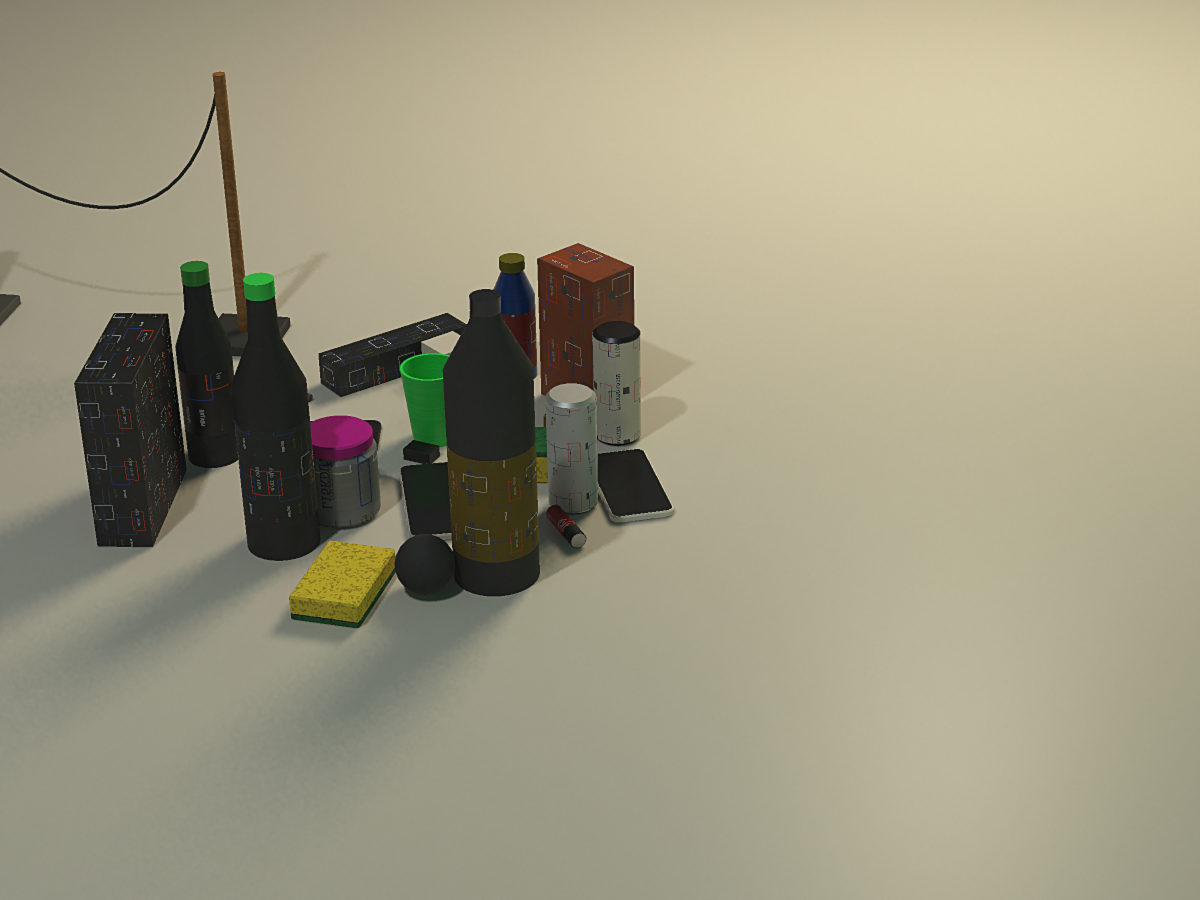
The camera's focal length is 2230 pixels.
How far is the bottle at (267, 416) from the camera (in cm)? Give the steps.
True span ≈ 7.5 cm
Endpoints: (234, 420), (309, 413)
Span in pixels = √((309 - 234)² + (420 - 413)²) = 75 px
Distance from the camera = focal length × true span / span in pixels = 2230 × 7.5 / 75 = 223.0 cm
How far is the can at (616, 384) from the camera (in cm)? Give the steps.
True span ≈ 14.1 cm
Endpoints: (616, 321), (616, 445)
Span in pixels = 445 - 321 = 124 px
Distance from the camera = focal length × true span / span in pixels = 2230 × 14.1 / 124 = 253.6 cm
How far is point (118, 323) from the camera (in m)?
2.358
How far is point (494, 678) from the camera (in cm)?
210.8
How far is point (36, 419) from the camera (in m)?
2.584
